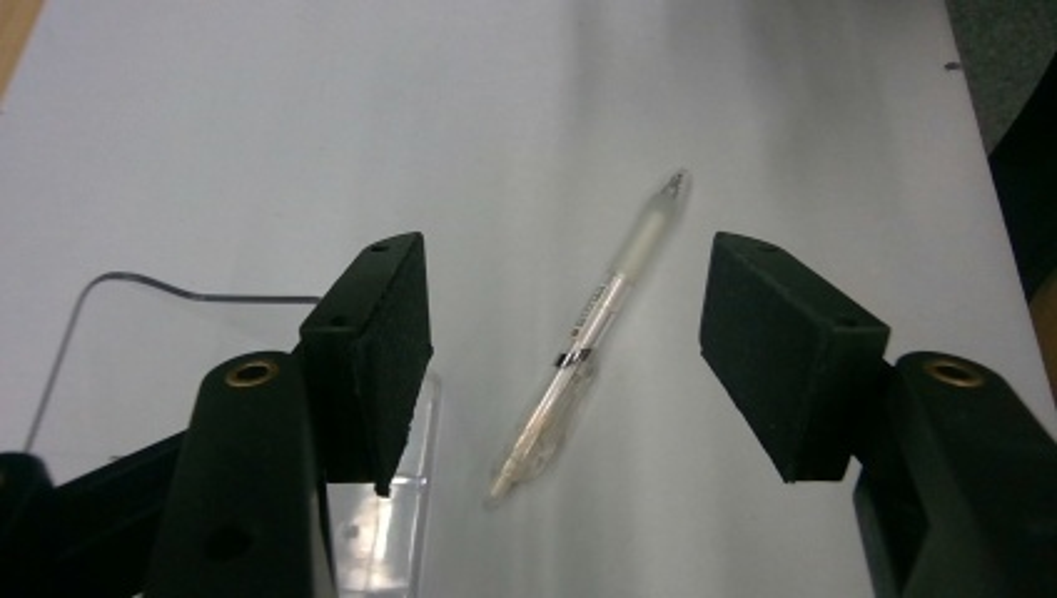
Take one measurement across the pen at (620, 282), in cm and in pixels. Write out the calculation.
Real size ~ 14.4 cm
Edges: (515, 484), (679, 171)
Apparent size = sqrt((679 - 515)**2 + (484 - 171)**2) = 353 px
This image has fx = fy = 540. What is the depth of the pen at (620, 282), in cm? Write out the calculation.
Depth = focal length * real size / apparent size = 540 * 14.4 / 353 = 22.0 cm
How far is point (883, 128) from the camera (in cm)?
22.1
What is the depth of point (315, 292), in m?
0.240
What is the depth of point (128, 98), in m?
0.299
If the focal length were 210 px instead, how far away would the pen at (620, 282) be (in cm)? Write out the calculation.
Depth = focal length * real size / apparent size = 210 * 14.4 / 353 = 8.6 cm
